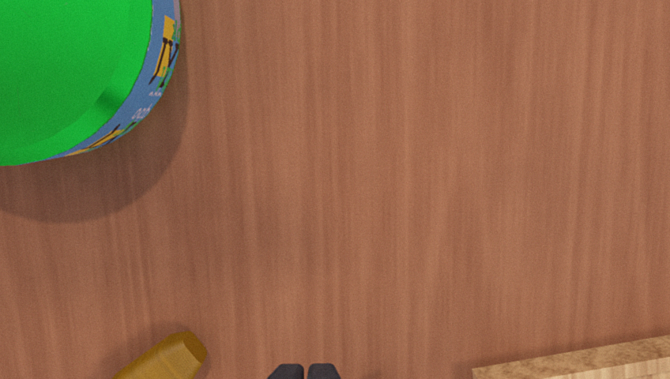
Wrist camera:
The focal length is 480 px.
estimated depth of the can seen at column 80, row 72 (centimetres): 12
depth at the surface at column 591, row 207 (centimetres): 17
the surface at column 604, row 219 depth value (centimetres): 17
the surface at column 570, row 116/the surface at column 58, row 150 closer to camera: surface at column 58, row 150
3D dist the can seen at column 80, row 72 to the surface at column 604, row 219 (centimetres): 17
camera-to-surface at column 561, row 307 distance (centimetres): 17
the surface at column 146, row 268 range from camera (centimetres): 16
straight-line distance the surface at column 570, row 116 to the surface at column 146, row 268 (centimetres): 15
